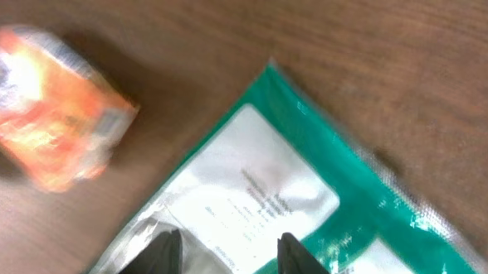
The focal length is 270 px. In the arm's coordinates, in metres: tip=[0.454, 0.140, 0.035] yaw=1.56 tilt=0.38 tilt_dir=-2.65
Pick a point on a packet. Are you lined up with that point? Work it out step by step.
Packet: at (56, 116)
Going straight down, the gripper lands at: (234, 218)
Error right in the image ≈ -0.082 m
Error up in the image ≈ 0.047 m
Image right, in the arm's axes = (cos(yaw), sin(yaw)) = (cos(1.56), sin(1.56)) = (0.011, 1.000)
Image up, in the arm's axes = (-sin(yaw), cos(yaw)) = (-1.000, 0.011)
Move = error right × image right + error up × image up = -0.082 × (0.011, 1.000) + 0.047 × (-1.000, 0.011) = (-0.048, -0.081) m
Goal = tip + move = (0.454, 0.140) + (-0.048, -0.081) = (0.406, 0.059) m
Distance to move = √((-0.048)² + (-0.081)²) = 0.094 m
Lined up (within 0.02 m)? 0.094 ≥ 0.02, so no
